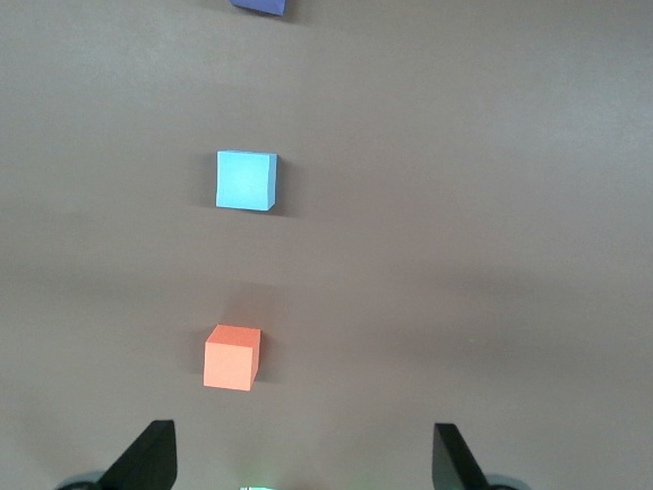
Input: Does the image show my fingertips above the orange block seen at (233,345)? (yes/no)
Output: No.
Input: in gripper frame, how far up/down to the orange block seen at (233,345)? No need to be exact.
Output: 0.07 m down.
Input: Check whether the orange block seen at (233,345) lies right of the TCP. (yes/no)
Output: No.
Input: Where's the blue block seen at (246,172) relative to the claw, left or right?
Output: Left.
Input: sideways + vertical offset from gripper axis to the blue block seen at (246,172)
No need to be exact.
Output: 0.09 m left, 0.13 m up.
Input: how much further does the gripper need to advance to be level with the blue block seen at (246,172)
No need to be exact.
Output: About 0.34 m.
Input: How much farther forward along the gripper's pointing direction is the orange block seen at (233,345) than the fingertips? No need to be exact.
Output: About 0.38 m.
